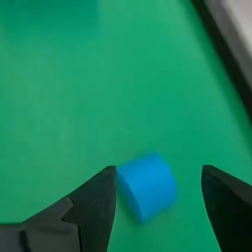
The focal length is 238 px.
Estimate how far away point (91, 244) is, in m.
0.067
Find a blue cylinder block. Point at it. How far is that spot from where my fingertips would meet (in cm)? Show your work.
Where the fingertips would meet: at (158, 173), depth ≈ 10.9 cm
Blue cylinder block: at (147, 186), depth ≈ 14.8 cm
Ahead = object depth - fingertip depth = 14.8 - 10.9 = 3.9 cm
Right of the fingertips ≈ -0.3 cm
Down from the fingertips ≈ 1.5 cm
Total distance = √(ahead² + right² + down²) = √(3.9² + (-0.3)² + 1.5²) = 4.2 cm
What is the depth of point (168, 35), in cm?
24.8
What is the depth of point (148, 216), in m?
0.148
